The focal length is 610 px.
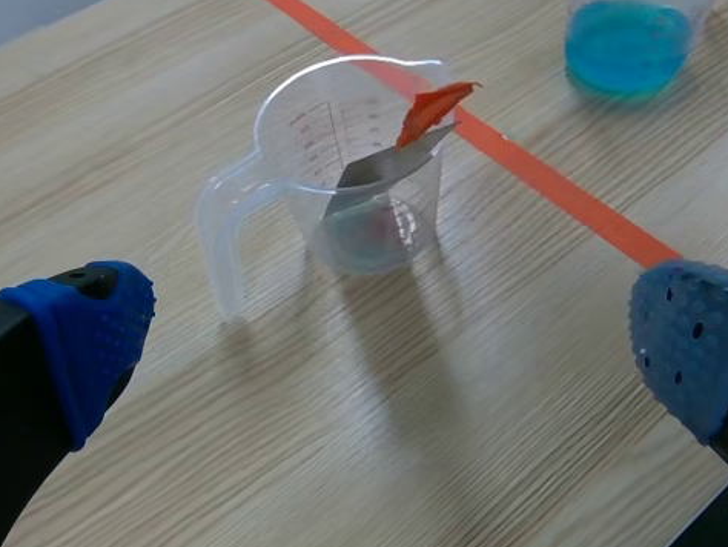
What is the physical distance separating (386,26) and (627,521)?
38.0 centimetres

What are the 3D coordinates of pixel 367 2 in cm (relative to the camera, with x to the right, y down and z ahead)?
(0.3, -22.5, 49.4)

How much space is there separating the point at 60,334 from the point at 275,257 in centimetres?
26.4

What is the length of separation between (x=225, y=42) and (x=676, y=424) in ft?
1.368

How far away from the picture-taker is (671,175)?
351mm

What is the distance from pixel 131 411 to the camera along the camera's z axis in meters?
0.302

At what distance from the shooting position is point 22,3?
3.316ft

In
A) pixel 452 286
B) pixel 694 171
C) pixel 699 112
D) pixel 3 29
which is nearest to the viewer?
pixel 452 286

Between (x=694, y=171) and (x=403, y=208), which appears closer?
(x=403, y=208)

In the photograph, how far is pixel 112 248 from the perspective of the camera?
367 mm

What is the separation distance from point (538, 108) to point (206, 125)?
0.228m

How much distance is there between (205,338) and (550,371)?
0.178 meters

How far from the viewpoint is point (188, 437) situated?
0.291 meters

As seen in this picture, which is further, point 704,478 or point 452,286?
point 452,286

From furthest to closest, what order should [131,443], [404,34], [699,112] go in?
[404,34], [699,112], [131,443]

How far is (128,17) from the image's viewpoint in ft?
1.712

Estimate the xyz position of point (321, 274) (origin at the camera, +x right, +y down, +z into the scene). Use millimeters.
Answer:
(-24, 0, 339)

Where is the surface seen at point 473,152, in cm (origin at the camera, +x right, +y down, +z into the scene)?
(6.9, -7.6, 38.0)

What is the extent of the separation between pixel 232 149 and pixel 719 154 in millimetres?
303

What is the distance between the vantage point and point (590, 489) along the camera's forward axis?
0.260 meters

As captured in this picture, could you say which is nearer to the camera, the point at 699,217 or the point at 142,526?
the point at 142,526

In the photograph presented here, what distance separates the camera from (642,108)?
1.266ft

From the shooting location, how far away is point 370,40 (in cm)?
46.2
